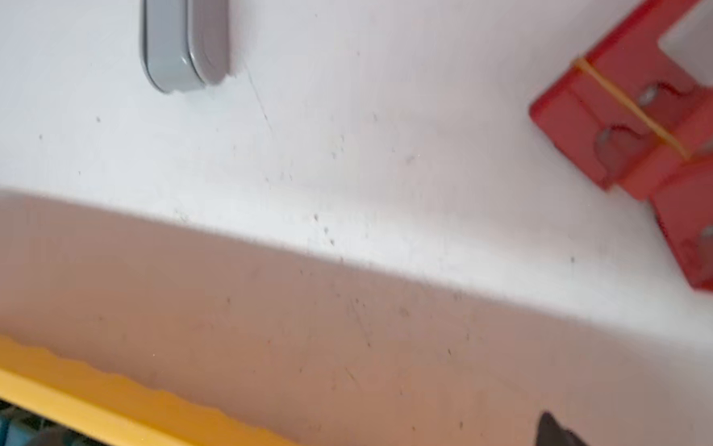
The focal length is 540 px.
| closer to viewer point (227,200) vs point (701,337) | Point (701,337). |
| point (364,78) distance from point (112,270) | 0.14 m. |
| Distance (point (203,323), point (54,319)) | 0.08 m. |
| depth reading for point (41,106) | 0.26 m. |
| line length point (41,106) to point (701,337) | 0.30 m. |
